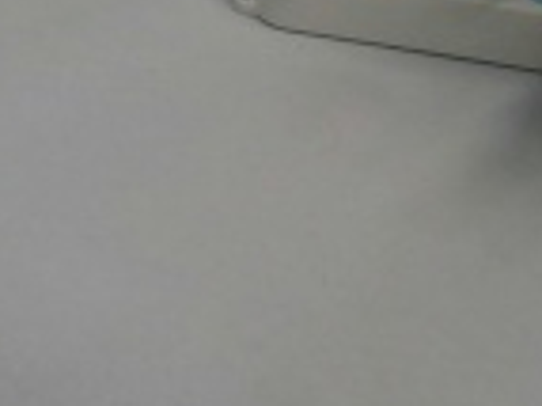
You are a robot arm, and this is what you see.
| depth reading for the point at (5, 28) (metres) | 0.300 |
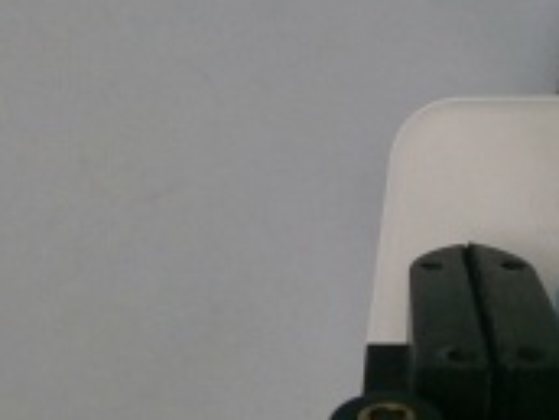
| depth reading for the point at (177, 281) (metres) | 0.169 |
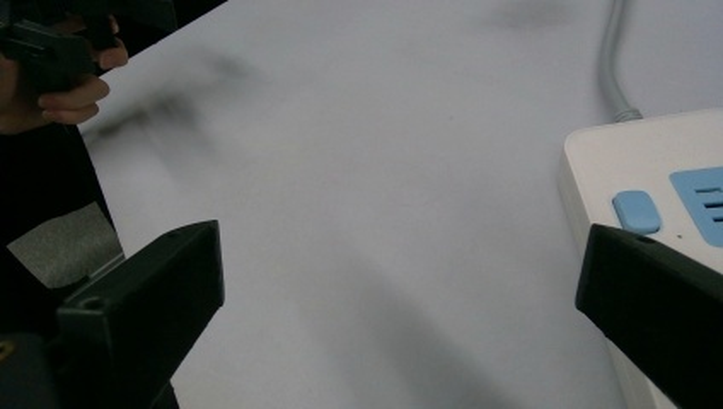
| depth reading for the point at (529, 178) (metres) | 0.195 |
